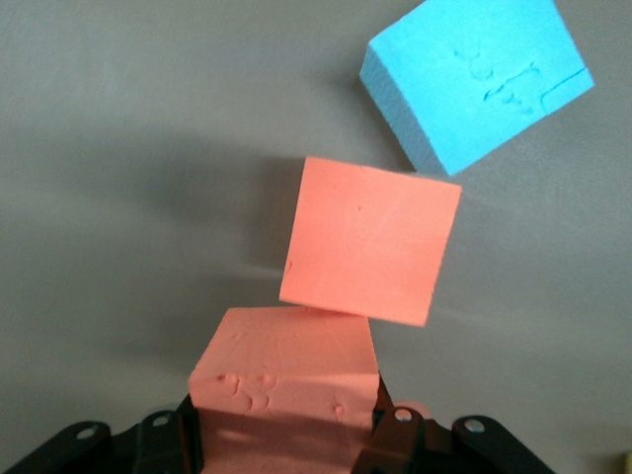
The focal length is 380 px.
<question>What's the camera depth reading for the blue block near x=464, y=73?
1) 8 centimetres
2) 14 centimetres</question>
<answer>2)</answer>
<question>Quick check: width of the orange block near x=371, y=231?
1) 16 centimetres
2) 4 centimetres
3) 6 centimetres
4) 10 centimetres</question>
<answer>3)</answer>
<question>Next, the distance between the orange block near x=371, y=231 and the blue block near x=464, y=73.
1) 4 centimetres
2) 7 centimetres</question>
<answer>2)</answer>
